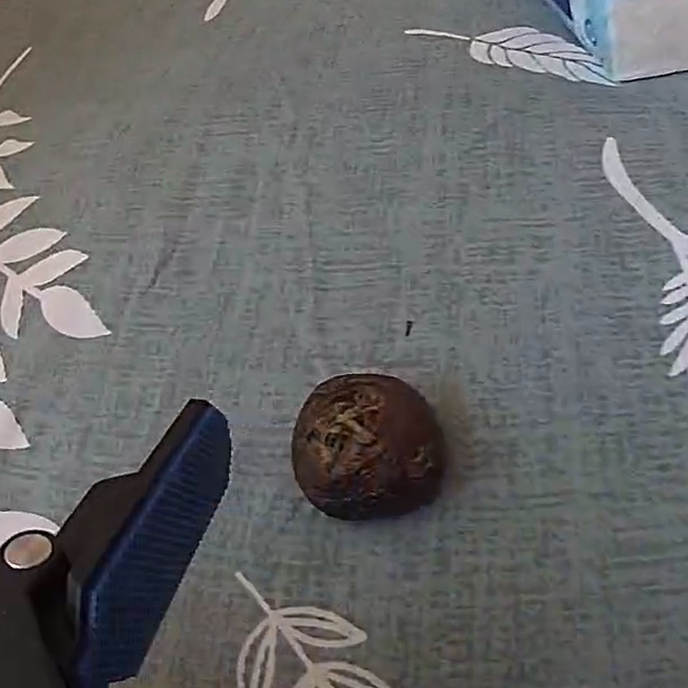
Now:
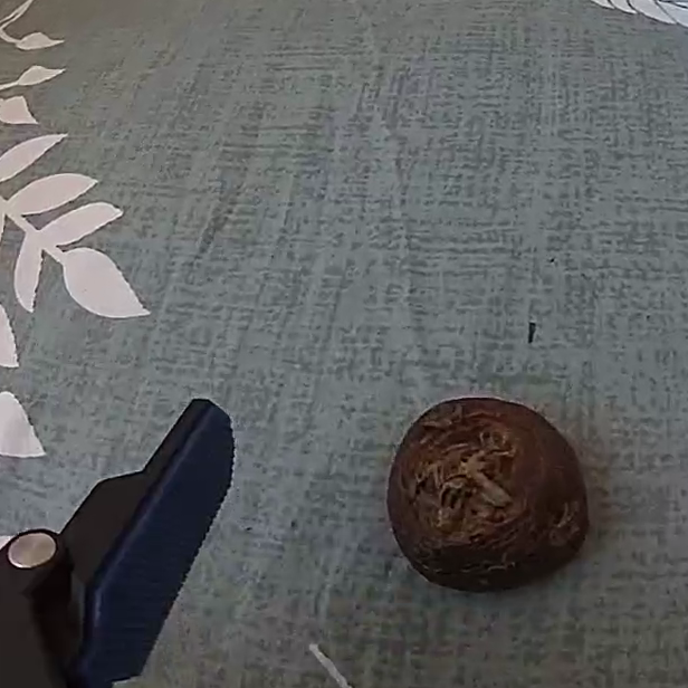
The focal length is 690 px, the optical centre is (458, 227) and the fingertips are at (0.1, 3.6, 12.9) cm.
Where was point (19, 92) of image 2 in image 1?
out of view
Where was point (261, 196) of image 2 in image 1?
[198, 237]
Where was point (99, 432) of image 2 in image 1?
[73, 425]
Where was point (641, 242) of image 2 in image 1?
[502, 253]
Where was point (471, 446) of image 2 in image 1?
[348, 403]
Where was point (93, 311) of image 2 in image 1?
[66, 334]
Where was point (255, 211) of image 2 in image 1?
[193, 249]
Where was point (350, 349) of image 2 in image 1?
[267, 348]
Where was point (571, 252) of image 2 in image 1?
[443, 265]
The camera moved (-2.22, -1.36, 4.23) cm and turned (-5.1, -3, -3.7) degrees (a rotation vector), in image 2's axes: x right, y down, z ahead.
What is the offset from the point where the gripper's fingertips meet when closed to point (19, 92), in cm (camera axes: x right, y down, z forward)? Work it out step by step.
Same point in image 1: out of view, so can't triangulate
Depth by eye ~ 24.7 cm
Right of the camera ~ -18.7 cm
Down from the camera ~ -5.8 cm
From the fingertips = (right, down, depth) - fingertips = (-18.7, -5.8, 24.7) - (0.1, 3.6, 12.9) = (-18.8, -9.4, 11.8) cm
If I closed now, would that point be between the fingertips? no
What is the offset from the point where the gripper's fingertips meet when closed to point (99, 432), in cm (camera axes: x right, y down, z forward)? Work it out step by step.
Same point in image 1: (73, 425)
Lens distortion: noticeable, but triangulation still works here
Without the rotation = (73, 425) rotated by (5.1, 3, 3.7) degrees = (117, 333)
Parallax in y = 333 - 432 = -99 px
Pixels from centre = 333 - 227 = 106 px
Depth = (focal length * move down - pixels from centre * move ahead) / parallax = (690 * (-1.36) - 106 * 4.23) / (-99) = (-938.4 - 448.38) / (-99) = -1386.78 / (-99) = 14.0 cm
Right of the camera ~ -8.4 cm
Down from the camera ~ 4.8 cm
From the fingertips = (right, down, depth) - fingertips = (-8.4, 4.8, 14.0) - (0.1, 3.6, 12.9) = (-8.5, 1.2, 1.1) cm
If I closed now, would that point be between the fingertips? no
